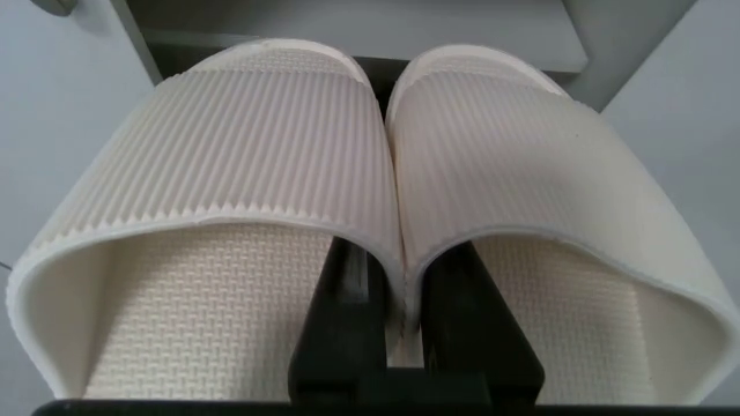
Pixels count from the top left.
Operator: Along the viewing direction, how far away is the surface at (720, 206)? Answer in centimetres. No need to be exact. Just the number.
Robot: 36
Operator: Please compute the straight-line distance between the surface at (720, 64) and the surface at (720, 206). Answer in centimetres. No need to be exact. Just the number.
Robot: 13
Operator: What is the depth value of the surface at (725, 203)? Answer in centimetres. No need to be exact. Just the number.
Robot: 36
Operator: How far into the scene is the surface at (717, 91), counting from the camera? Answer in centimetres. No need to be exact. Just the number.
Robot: 34
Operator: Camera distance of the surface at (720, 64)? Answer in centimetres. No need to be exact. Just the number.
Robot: 33
